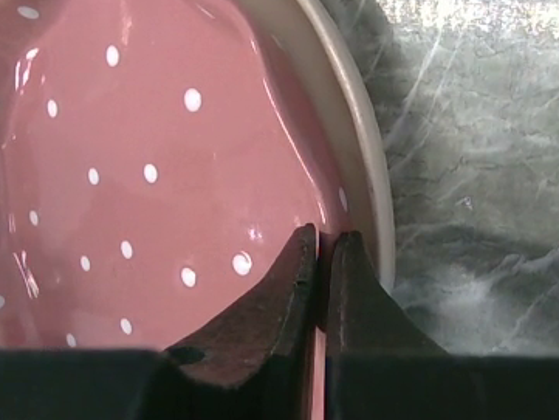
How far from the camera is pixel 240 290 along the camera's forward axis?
0.606ft

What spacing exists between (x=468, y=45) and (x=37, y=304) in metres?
0.212

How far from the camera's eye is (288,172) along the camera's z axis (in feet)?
0.525

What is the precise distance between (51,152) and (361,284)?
174 mm

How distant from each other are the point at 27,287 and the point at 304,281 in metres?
0.200

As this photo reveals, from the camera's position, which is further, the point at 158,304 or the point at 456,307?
the point at 158,304

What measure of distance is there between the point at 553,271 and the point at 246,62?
9.4cm

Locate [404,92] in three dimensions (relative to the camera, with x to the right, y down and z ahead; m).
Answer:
(0.032, -0.030, 0.153)

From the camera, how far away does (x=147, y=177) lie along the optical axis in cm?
20.4

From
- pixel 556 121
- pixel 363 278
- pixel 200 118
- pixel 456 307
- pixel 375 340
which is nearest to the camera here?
pixel 375 340

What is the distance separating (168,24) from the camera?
0.599 ft

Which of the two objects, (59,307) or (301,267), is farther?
(59,307)

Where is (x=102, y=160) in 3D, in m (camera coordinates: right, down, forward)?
(-0.061, -0.018, 0.220)

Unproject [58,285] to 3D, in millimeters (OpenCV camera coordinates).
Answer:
(-89, 30, 260)

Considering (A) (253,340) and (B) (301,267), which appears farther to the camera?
(B) (301,267)

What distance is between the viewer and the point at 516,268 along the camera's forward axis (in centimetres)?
14.2

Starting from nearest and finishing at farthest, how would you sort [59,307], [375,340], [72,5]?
[375,340] → [72,5] → [59,307]

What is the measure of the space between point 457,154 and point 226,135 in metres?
0.065

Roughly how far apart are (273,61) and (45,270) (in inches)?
6.47

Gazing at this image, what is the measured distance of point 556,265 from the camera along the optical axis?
135 mm

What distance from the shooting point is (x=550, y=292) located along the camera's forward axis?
137 mm

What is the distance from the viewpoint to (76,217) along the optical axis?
239 millimetres

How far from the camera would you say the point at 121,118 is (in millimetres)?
208
